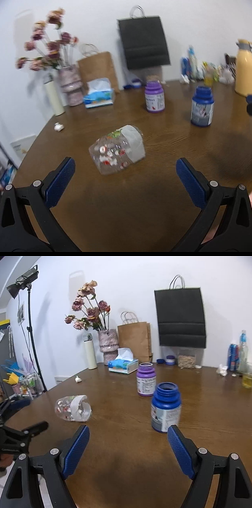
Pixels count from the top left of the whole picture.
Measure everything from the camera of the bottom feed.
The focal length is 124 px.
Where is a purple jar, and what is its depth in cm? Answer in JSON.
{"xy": [146, 381], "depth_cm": 36.9}
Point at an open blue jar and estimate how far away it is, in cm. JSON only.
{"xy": [165, 406], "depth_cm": 22.0}
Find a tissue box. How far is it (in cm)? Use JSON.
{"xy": [123, 365], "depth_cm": 58.9}
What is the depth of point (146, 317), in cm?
65.3
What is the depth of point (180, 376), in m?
0.52
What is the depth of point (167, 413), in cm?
22.2
